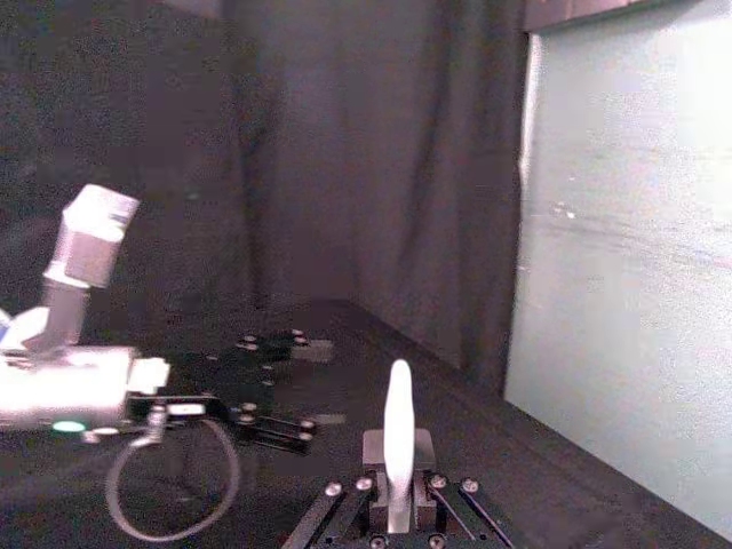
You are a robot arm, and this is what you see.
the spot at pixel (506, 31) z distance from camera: 75 centimetres
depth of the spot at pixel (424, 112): 79 centimetres
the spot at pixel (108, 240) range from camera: 23 centimetres
